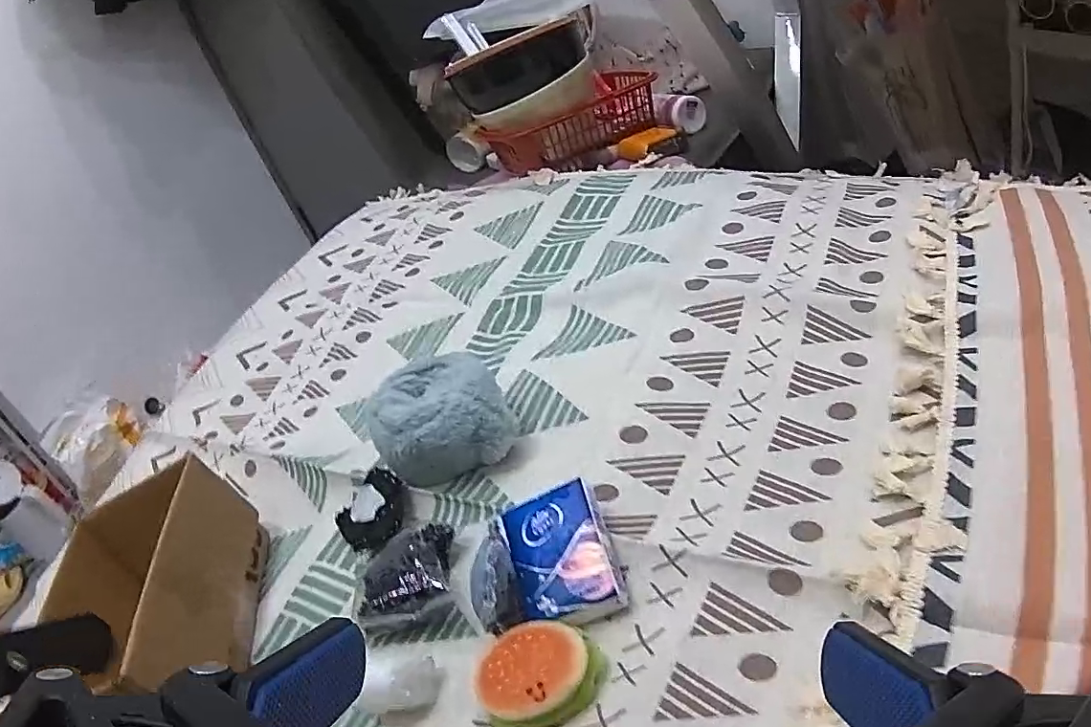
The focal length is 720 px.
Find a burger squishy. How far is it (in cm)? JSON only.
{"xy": [538, 671], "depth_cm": 32.8}
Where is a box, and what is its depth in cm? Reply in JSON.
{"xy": [165, 569], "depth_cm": 37.8}
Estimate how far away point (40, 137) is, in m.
1.105
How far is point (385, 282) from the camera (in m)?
0.701
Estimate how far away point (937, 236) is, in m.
0.483
